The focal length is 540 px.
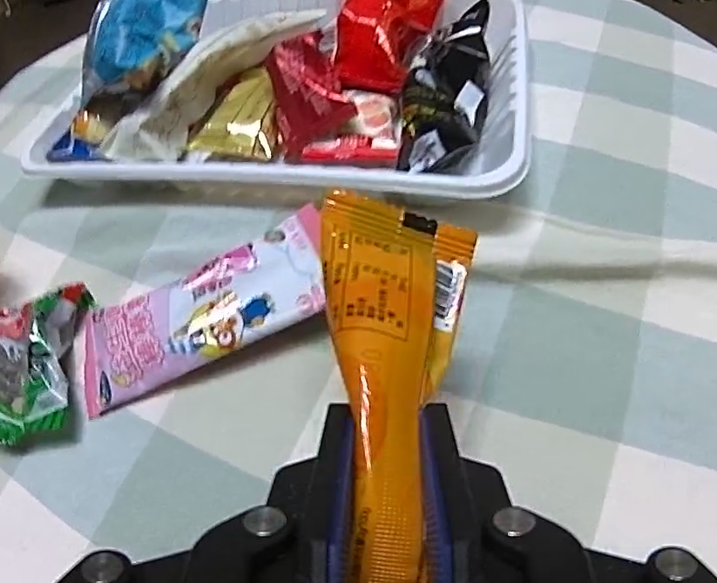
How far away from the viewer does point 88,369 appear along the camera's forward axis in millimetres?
202

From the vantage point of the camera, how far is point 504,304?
19.9 centimetres

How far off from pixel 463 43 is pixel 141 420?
237 millimetres

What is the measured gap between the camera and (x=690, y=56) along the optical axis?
288 millimetres

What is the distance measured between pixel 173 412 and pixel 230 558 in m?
0.13

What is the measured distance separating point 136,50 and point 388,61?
0.13 metres

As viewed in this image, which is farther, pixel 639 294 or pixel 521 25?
pixel 521 25

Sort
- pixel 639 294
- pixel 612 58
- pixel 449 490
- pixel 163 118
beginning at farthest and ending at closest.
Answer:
pixel 612 58 → pixel 163 118 → pixel 639 294 → pixel 449 490

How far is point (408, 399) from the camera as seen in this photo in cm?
11.8

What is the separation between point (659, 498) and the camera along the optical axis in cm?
14.7

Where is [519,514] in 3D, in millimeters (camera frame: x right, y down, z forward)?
(25, 36, 77)

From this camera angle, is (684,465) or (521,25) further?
(521,25)

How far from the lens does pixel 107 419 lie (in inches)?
7.61

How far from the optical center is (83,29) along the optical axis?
1664 millimetres

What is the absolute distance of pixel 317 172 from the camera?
21.6 centimetres

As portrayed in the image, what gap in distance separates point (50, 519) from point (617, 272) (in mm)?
248

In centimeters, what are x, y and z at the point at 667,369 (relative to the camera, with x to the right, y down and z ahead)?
(11.3, 2.9, 17.2)

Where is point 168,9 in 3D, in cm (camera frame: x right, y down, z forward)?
(-10.9, -15.8, 25.7)

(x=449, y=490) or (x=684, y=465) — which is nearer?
(x=449, y=490)

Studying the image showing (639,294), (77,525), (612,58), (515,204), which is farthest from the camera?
(612,58)

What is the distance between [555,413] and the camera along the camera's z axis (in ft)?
0.56

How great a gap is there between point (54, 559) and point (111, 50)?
0.24m

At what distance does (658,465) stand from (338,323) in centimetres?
12.0
